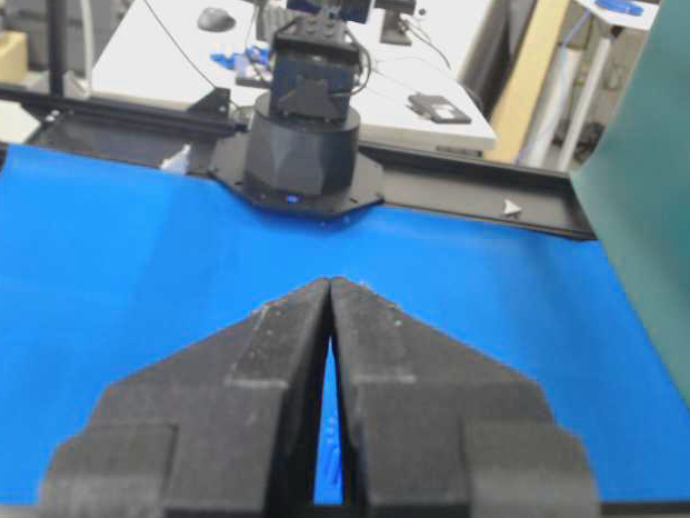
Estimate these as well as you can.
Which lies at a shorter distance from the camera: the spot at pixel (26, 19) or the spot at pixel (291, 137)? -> The spot at pixel (291, 137), by the look of it.
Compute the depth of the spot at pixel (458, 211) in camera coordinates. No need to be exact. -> Looks like 34 inches.
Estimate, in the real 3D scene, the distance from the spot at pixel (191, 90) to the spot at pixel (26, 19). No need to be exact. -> Roughly 84 inches.
